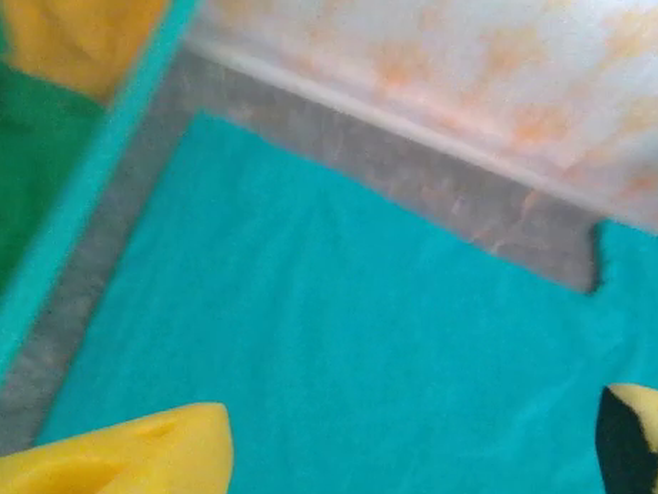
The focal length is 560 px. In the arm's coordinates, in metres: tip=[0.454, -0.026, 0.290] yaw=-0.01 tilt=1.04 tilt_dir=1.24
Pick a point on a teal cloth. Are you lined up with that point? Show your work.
Teal cloth: pixel (408, 383)
Where the gripper would land if lowered vertically: (186, 485)
Gap right in the image: about 0.137 m
Gap up in the image: about 0.067 m
Image right, in the arm's axes = (cos(yaw), sin(yaw)) = (cos(-0.01), sin(-0.01)) = (1.000, -0.010)
Image up, in the arm's axes = (-sin(yaw), cos(yaw)) = (0.010, 1.000)
Move = gap right * image right + gap up * image up = 0.137 * (1.000, -0.010) + 0.067 * (0.010, 1.000) = (0.138, 0.066) m
Goal = tip + move = (0.454, -0.026) + (0.138, 0.066) = (0.592, 0.040) m
Length of the move = sqrt(0.138^2 + 0.066^2) = 0.153 m
Lined up (within 0.02 m)? 0.153 >= 0.02, so no
